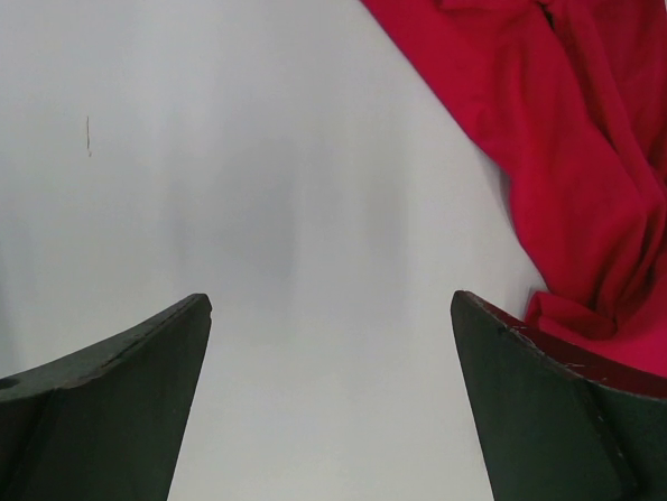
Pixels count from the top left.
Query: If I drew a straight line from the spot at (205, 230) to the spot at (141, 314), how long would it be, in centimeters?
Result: 6.7
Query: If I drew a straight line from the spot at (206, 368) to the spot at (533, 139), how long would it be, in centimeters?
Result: 25.9
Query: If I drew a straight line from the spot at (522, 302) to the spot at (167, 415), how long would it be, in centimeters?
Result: 25.3
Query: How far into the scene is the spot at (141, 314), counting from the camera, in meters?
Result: 0.278
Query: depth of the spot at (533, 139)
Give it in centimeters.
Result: 28.4
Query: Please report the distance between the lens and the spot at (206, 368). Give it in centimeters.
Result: 28.2
